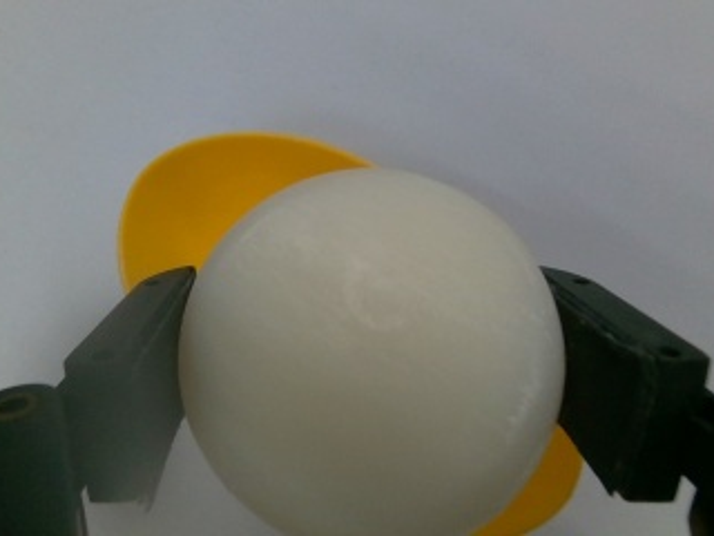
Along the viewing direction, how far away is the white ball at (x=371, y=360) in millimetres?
64 millimetres.
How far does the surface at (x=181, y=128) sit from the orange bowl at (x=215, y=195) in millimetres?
70 millimetres.
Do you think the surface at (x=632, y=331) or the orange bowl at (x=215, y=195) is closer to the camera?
The surface at (x=632, y=331).
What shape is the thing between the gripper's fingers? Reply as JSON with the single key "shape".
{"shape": "round"}
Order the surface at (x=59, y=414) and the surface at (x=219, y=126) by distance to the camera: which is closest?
The surface at (x=59, y=414).
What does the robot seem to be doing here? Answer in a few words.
Gripping a white ball
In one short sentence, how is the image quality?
The picture is a little soft and grainy, but the main things in it are easy to make out.
